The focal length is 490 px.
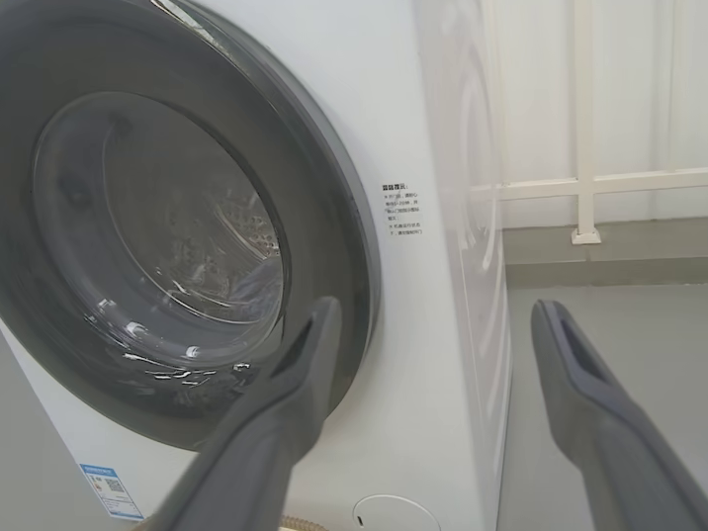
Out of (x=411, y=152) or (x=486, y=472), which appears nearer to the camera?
(x=411, y=152)

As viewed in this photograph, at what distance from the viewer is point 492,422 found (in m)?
0.629

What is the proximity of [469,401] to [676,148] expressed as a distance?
1.064 m

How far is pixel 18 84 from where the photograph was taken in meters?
0.477

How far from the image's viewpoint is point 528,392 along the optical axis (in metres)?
0.872

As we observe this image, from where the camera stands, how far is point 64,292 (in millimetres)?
610

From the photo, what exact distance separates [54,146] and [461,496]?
1.900 feet

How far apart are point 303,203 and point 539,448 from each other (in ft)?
1.947

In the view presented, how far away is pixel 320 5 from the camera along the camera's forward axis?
1.218ft

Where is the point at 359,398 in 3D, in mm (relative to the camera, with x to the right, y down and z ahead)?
(6, 144, 521)

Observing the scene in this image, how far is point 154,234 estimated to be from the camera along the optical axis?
1.951 ft

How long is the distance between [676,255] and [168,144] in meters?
1.130

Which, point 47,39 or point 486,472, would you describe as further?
point 486,472

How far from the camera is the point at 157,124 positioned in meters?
0.507

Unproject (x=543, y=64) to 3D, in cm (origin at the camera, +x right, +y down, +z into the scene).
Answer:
(48.5, -51.8, 119.5)

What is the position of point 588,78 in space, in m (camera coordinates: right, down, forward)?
(0.576, -0.463, 1.128)

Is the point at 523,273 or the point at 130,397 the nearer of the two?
the point at 130,397

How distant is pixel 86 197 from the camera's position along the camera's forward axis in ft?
1.968

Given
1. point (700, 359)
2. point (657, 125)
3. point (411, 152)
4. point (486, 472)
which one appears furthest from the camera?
point (657, 125)

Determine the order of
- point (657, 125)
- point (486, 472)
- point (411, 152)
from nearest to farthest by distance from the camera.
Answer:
point (411, 152) < point (486, 472) < point (657, 125)

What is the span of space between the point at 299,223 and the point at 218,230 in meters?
0.164

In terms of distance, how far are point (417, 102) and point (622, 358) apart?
0.780m

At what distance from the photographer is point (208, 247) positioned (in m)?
0.575
